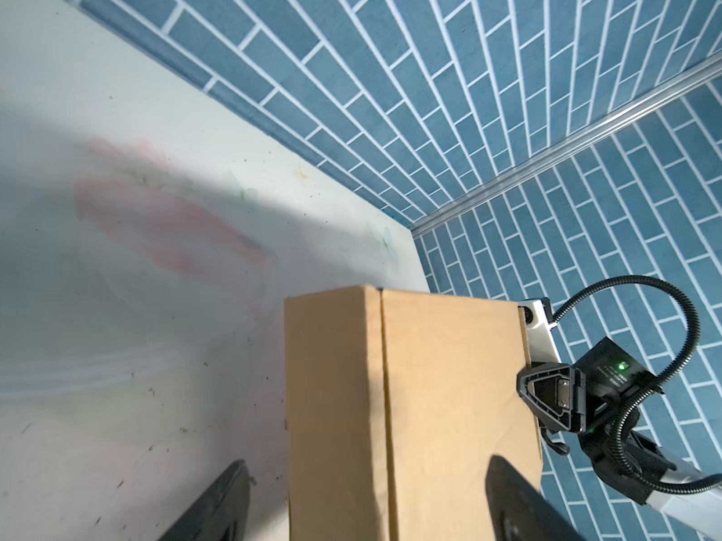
how far is it the point at (200, 248) to the box at pixel (450, 398)
Use a full sentence.
A string stretched from the point at (200, 248) to the box at pixel (450, 398) would measure 251 mm.
Which one is closer to the lens, the point at (264, 244) or the box at pixel (450, 398), in this image? Use a full sentence.
Of the point at (264, 244) and the box at pixel (450, 398), the shallower in depth is the box at pixel (450, 398).
Please report the distance between the lens and the point at (179, 471). Use a full sentence.
The distance between the camera and the point at (179, 471) comes out to 200 mm.
I need to know if the point at (293, 503) is closer than 200 mm to the camera.
yes
Which object, the point at (200, 248) or the point at (560, 32), has more distance to the camera? Use a full sentence.
Comparing the point at (200, 248) with the point at (560, 32), the object at greater depth is the point at (560, 32).
